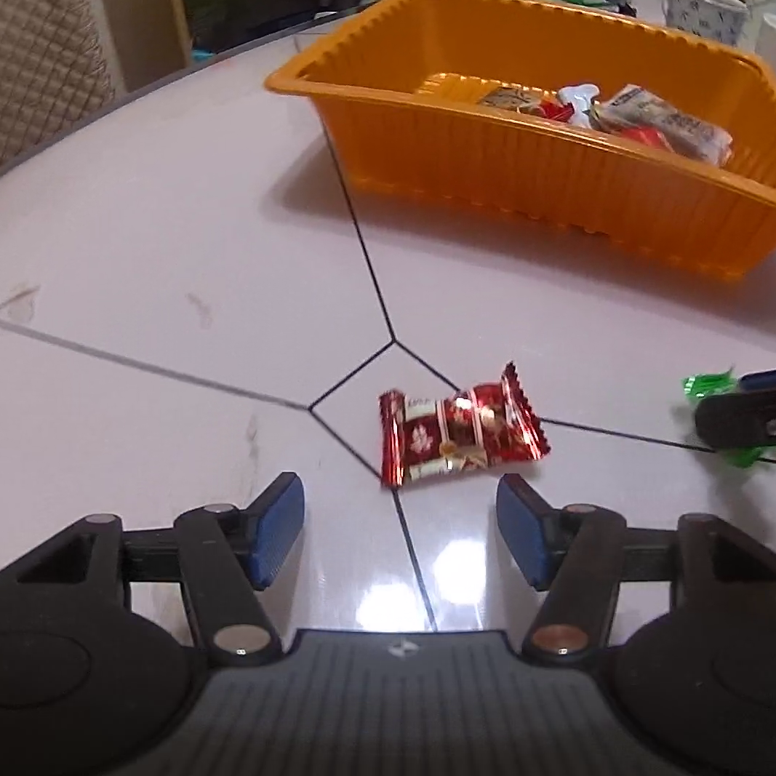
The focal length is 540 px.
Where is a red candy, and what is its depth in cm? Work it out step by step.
Location: (478, 428)
Endpoints: (383, 438), (532, 410)
Size in the image = sqrt((532 - 383)^2 + (438 - 410)^2) = 152 px
Actual size ≈ 5.1 cm
Depth = focal length * actual size / size in the image = 540 * 5.1 / 152 = 18.1 cm
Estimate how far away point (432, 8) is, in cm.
34.2
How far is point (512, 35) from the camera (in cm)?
33.8
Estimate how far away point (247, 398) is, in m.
0.202
